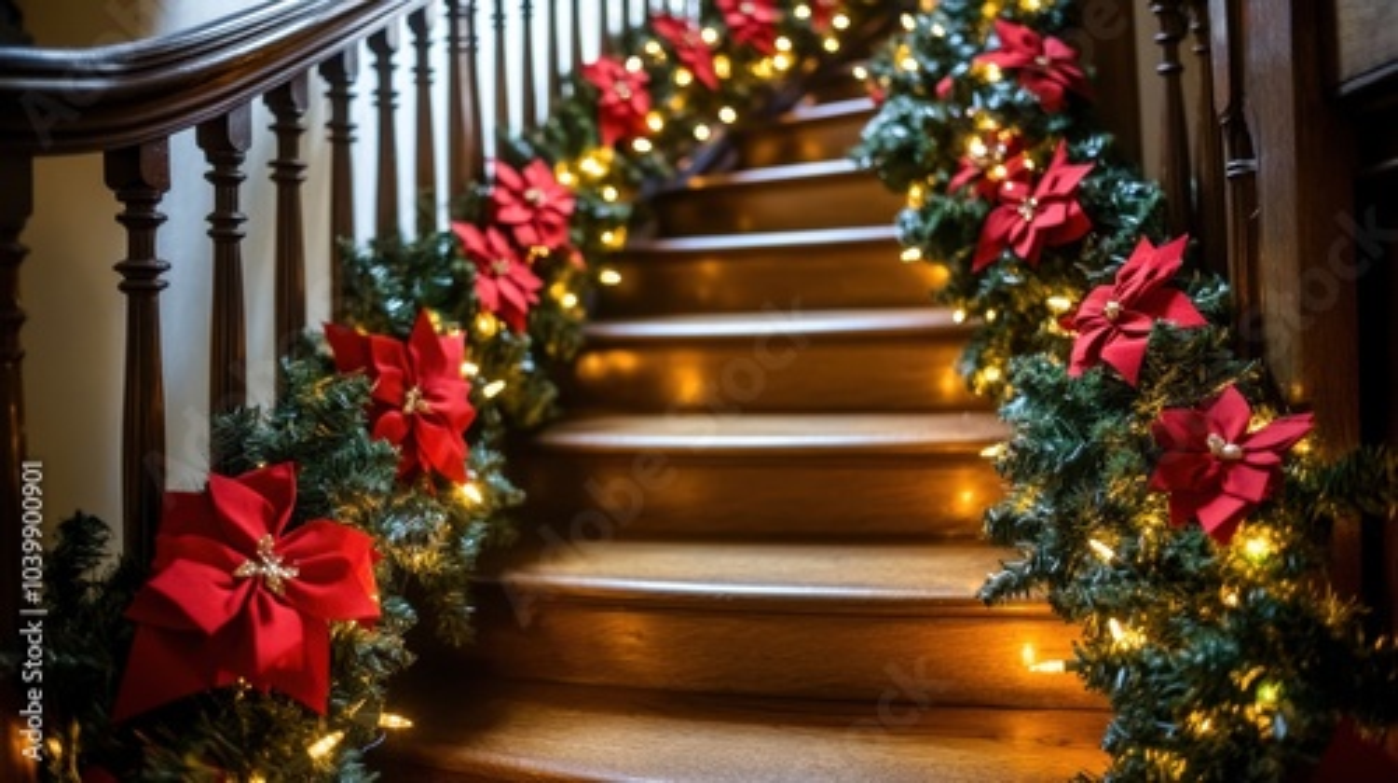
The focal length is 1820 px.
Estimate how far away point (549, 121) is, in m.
2.671
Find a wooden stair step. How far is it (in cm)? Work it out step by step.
Location: (773, 625)
Edge pixels: (482, 608), (1069, 636)
Size in the image = √((1069 - 482)² + (636 - 608)²) = 588 px
Physical size ≈ 68.8 cm
Distance from the camera = focal length · physical size / size in the image = 1820 · 68.8 / 588 = 213.0 cm
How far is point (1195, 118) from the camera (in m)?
2.078
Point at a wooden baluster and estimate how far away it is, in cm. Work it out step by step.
Location: (143, 336)
Edge pixels: (138, 146), (143, 566)
Size in the image = √((143 - 138)² + (566 - 146)²) = 420 px
Physical size ≈ 41.4 cm
Distance from the camera = focal length · physical size / size in the image = 1820 · 41.4 / 420 = 179.4 cm
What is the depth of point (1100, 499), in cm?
186.9
